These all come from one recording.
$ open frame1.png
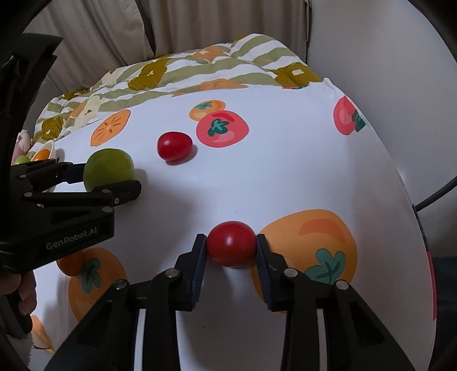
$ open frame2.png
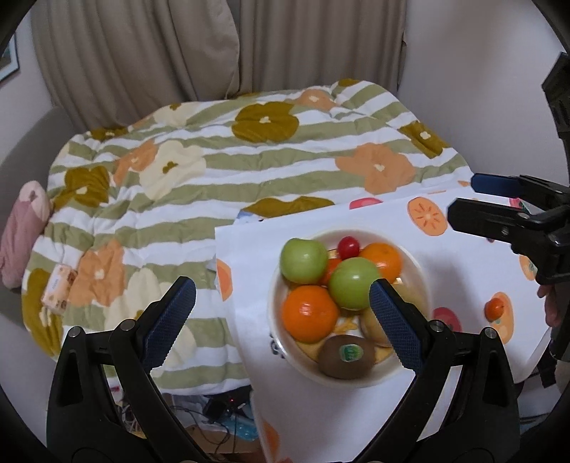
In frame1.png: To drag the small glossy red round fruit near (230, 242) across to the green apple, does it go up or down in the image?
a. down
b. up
b
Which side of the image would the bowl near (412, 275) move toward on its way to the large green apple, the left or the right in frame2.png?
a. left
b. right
a
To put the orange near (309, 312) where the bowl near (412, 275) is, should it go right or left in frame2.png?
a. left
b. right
b
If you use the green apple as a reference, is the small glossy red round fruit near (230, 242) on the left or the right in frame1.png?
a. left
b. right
b
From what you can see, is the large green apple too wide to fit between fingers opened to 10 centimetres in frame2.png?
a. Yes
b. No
b
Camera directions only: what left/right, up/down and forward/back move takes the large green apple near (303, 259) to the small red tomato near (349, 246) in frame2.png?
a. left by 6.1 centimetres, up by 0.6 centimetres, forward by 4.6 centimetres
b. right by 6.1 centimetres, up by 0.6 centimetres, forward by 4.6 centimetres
b
